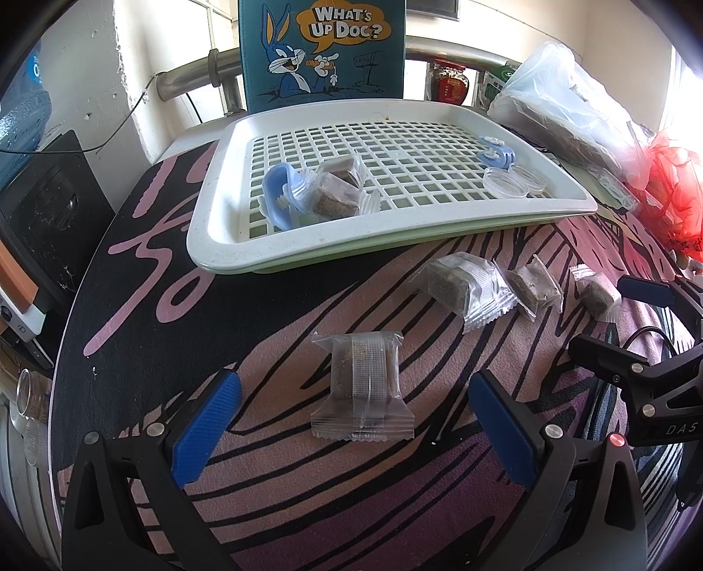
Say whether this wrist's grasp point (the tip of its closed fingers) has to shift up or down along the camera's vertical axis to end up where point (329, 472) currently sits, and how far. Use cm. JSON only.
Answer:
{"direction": "down", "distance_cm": 3.5}

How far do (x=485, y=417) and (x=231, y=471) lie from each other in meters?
0.106

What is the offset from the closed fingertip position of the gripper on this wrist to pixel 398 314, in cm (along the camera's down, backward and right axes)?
(-2.5, -0.4, 2.3)

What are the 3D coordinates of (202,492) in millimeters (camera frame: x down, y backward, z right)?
(85, -79, -65)

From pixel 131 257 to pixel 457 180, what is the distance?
273 mm

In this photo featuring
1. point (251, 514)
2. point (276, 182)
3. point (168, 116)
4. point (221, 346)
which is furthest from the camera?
point (168, 116)

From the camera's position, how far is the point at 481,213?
12.6 cm

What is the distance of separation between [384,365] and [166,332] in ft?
0.395

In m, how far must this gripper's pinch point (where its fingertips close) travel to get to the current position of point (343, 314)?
0.026

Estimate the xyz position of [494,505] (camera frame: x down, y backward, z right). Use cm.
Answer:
(8.9, -7.6, 6.0)

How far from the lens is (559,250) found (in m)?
0.167

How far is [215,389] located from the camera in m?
0.088

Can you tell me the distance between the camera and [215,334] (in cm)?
12.6

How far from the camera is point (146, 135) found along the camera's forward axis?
10.89 inches

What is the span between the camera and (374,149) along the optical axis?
22.9 cm

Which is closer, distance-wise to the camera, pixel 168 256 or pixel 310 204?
pixel 310 204

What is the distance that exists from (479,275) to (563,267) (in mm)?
109

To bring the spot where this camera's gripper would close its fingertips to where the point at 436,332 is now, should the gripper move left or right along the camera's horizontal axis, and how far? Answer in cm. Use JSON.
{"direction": "right", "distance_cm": 4.1}

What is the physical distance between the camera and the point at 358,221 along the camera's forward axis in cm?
11.9

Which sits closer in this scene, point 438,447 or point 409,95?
point 438,447

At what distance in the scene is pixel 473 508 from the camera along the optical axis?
7.7cm

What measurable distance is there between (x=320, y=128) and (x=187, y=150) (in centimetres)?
18.1

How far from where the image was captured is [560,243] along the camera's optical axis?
0.172 metres

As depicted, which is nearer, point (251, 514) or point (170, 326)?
point (251, 514)

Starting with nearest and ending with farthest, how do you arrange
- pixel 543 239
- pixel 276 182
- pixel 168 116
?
pixel 276 182 → pixel 543 239 → pixel 168 116

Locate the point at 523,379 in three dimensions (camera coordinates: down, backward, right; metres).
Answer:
(0.042, -0.111, 0.085)

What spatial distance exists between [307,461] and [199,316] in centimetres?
9.5
